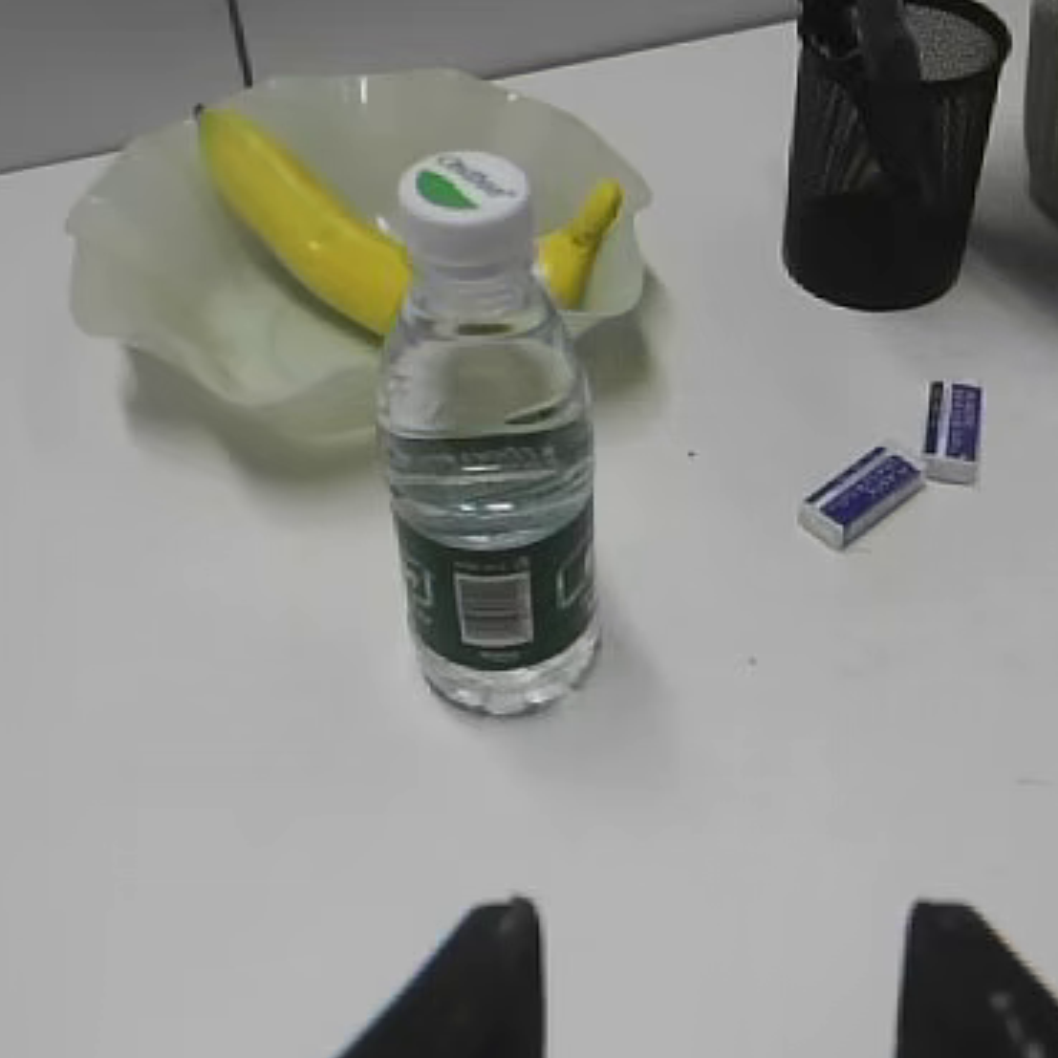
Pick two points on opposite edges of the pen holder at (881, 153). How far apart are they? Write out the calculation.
Physical size ≈ 7.5 cm
Edge pixels: (792, 140), (983, 156)
Size in pixels = √((983 − 792)² + (156 − 140)²) = 192 px
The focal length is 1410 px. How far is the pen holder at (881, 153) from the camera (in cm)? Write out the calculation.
Distance from the camera = focal length × physical size ÷ size in pixels = 1410 × 7.5 ÷ 192 = 55.1 cm
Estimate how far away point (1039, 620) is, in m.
0.47
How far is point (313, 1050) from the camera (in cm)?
36.6
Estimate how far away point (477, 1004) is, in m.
0.10
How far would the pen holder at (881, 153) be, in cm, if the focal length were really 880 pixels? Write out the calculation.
Distance from the camera = focal length × physical size ÷ size in pixels = 880 × 7.5 ÷ 192 = 34.4 cm
